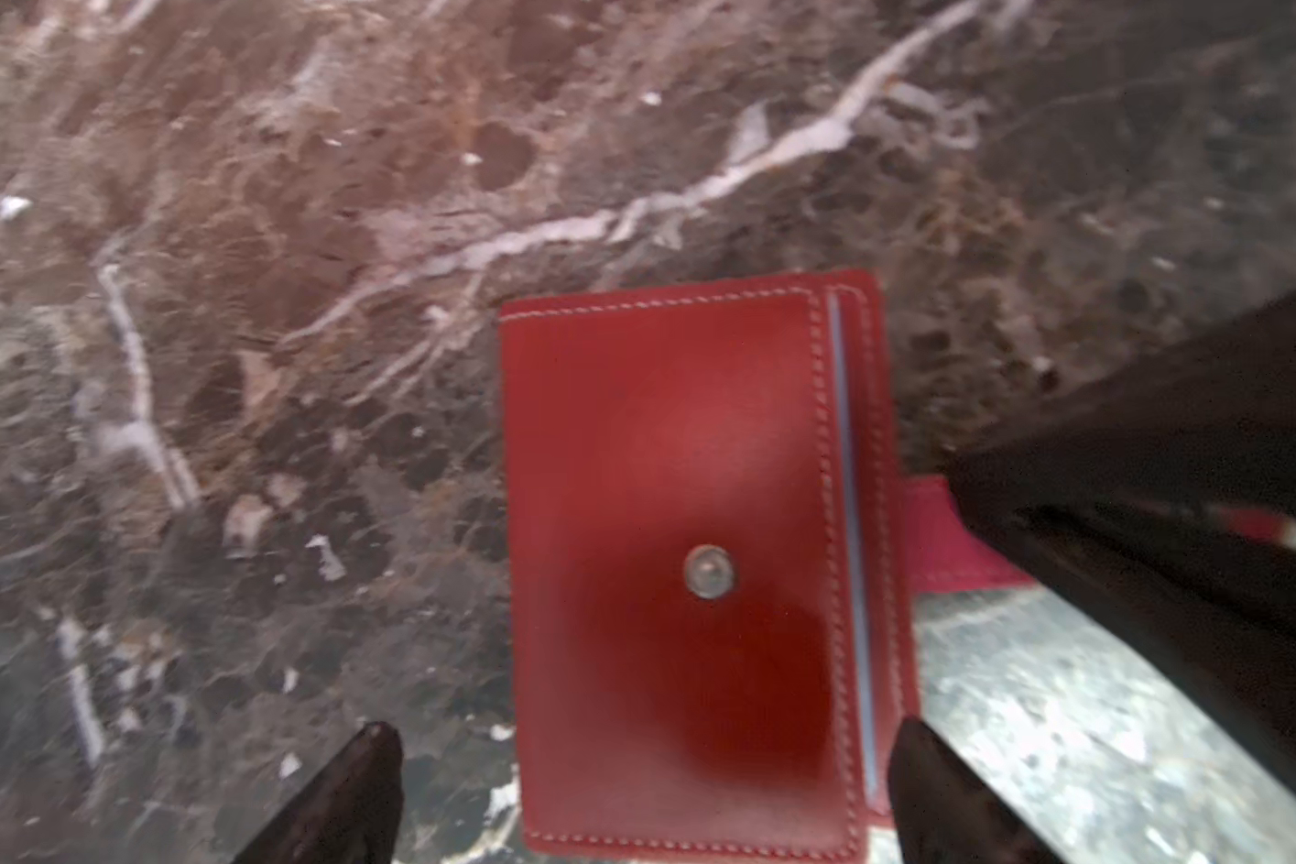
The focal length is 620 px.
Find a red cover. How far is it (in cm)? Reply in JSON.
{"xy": [695, 407], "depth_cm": 11.9}
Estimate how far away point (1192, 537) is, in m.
0.10
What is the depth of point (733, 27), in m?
0.14
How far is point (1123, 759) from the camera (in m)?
0.12
